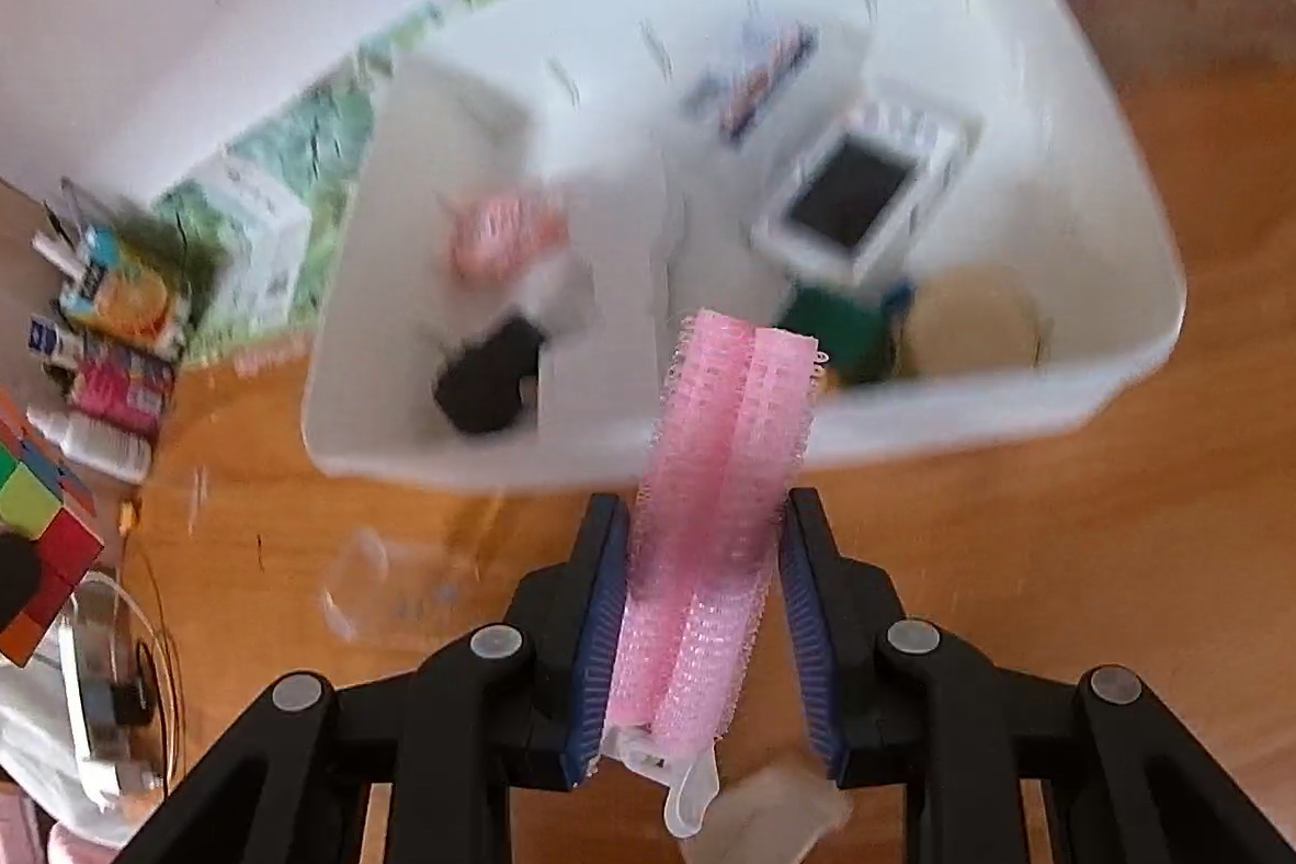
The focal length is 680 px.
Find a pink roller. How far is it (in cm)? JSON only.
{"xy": [735, 420], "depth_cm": 11.2}
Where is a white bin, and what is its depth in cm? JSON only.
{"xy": [552, 83], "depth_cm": 36.9}
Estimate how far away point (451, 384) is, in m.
0.297
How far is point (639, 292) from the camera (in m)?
0.285
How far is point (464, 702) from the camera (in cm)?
6.6
